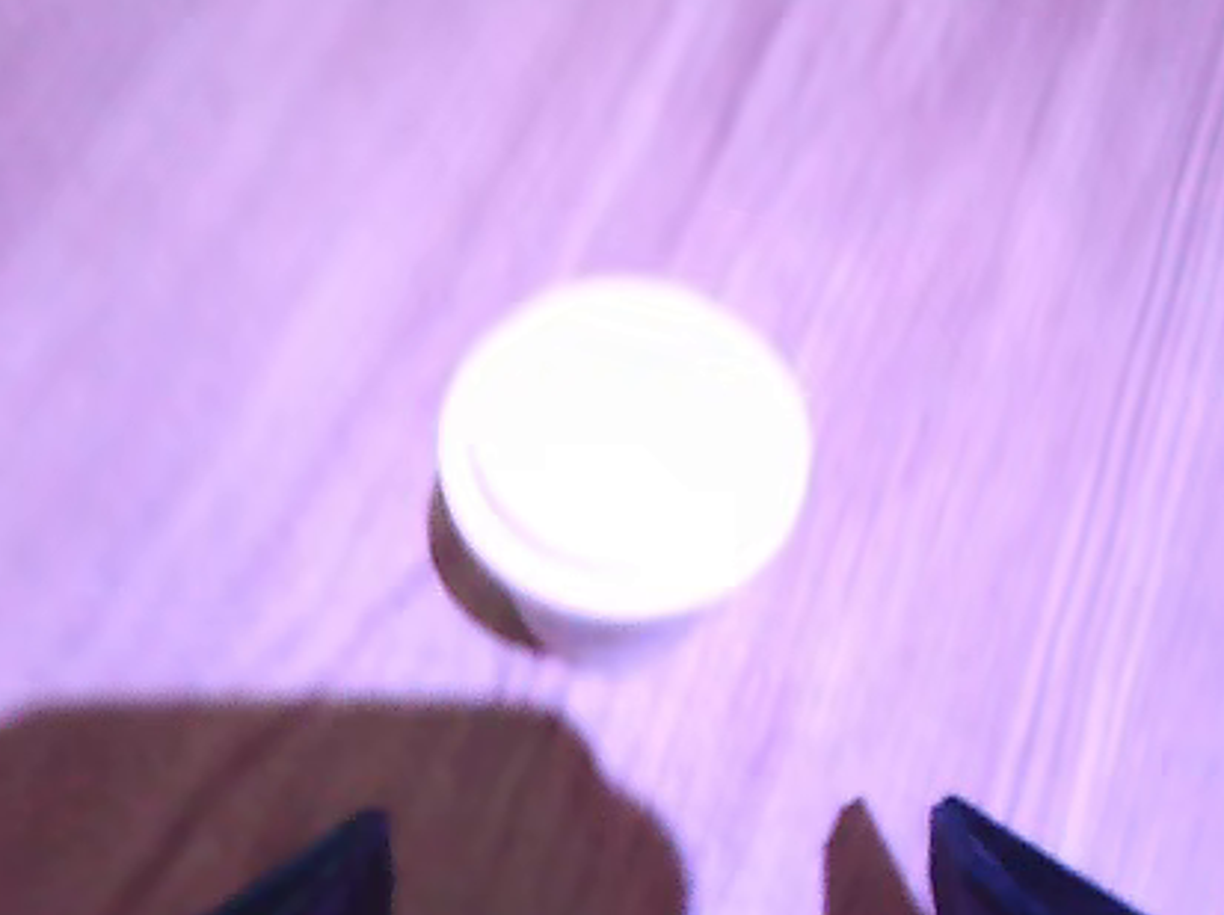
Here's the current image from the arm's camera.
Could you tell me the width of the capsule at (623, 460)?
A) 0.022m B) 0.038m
B)

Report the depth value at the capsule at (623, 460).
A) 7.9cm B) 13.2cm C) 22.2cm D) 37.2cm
B)

